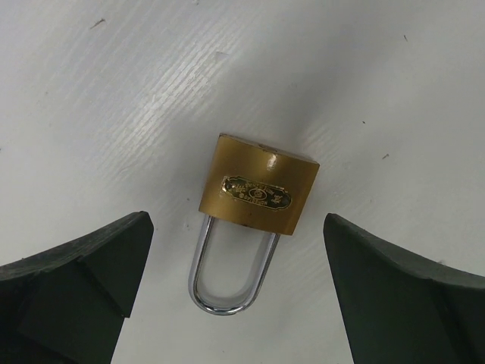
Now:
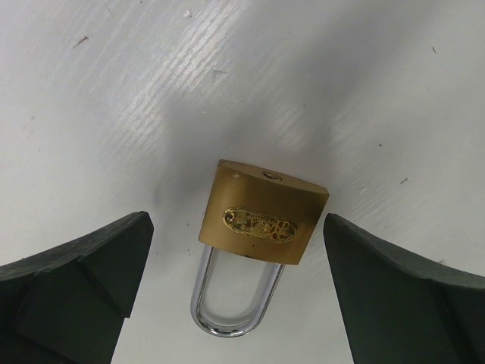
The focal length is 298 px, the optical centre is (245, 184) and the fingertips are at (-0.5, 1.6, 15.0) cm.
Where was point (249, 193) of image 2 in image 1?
[248, 162]
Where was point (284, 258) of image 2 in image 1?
[279, 227]
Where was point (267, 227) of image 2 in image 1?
[264, 195]
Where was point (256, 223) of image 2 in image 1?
[254, 191]
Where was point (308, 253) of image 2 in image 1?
[302, 224]
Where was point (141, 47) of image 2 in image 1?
[152, 29]
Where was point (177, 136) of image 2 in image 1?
[181, 112]
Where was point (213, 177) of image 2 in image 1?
[214, 147]
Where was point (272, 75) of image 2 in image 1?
[269, 57]
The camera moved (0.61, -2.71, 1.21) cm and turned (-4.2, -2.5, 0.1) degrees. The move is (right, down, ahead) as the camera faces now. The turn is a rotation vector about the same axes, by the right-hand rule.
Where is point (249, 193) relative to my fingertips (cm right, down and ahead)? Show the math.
In image 1: (248, 162)
Lens distortion: small
Without the rotation = (248, 162) rotated by (4.2, 2.5, -0.1) degrees = (261, 140)
Disparity in y = 140 - 193 = -53 px
Pixels from centre = 140 - 184 = -44 px
Depth = (focal length · move down - pixels from centre · move ahead) / disparity = (298 · (-2.71) - (-44) · 1.21) / (-53) = (-807.58 - (-53.24)) / (-53) = -754.34 / (-53) = 14.2 cm
Right of the camera = (x - centre x) · depth / focal length = (249 - 245) · 14.2 / 298 = 0.2 cm
Down from the camera = (y - centre y) · depth / focal length = (193 - 184) · 14.2 / 298 = 0.4 cm
Offset = (right, down, depth) - fingertips = (0.2, 0.4, 14.2) - (-0.5, 1.6, 15.0) = (0.7, -1.2, -0.8) cm
If I closed now, would that point be between the fingertips? maybe
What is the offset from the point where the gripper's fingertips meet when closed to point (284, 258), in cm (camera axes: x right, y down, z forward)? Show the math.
In image 1: (279, 227)
Lens distortion: small
Without the rotation = (279, 227) rotated by (4.2, 2.5, -0.1) degrees = (292, 205)
Disparity in y = 205 - 258 = -53 px
Pixels from centre = 205 - 184 = 21 px
Depth = (focal length · move down - pixels from centre · move ahead) / disparity = (298 · (-2.71) - 21 · 1.21) / (-53) = (-807.58 - 25.41) / (-53) = -832.99 / (-53) = 15.7 cm
Right of the camera = (x - centre x) · depth / focal length = (284 - 245) · 15.7 / 298 = 2.1 cm
Down from the camera = (y - centre y) · depth / focal length = (258 - 184) · 15.7 / 298 = 3.9 cm
Offset = (right, down, depth) - fingertips = (2.1, 3.9, 15.7) - (-0.5, 1.6, 15.0) = (2.6, 2.3, 0.7) cm
If I closed now, would that point be between the fingertips? no
